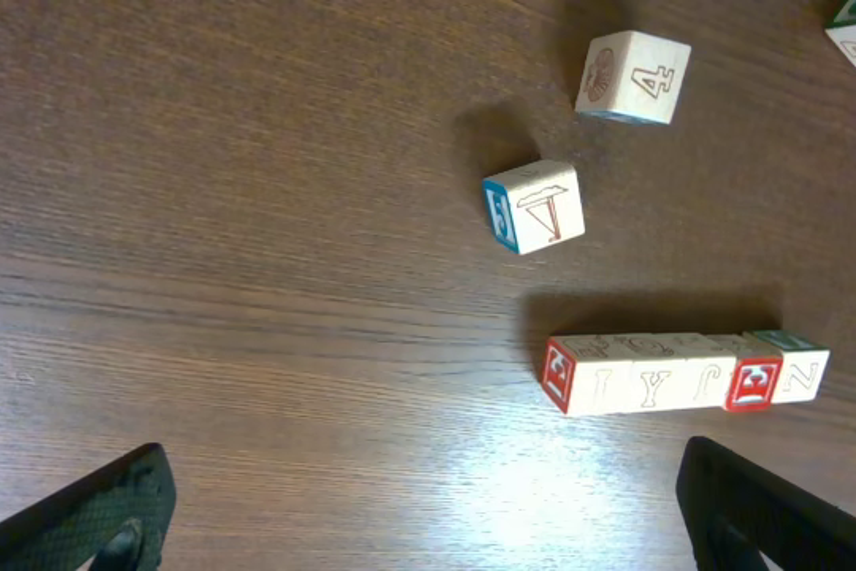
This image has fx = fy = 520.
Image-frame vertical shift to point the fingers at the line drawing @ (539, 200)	Up.
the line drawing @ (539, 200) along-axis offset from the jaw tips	5.2 inches.
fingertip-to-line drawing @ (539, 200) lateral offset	Right by 1.8 inches.
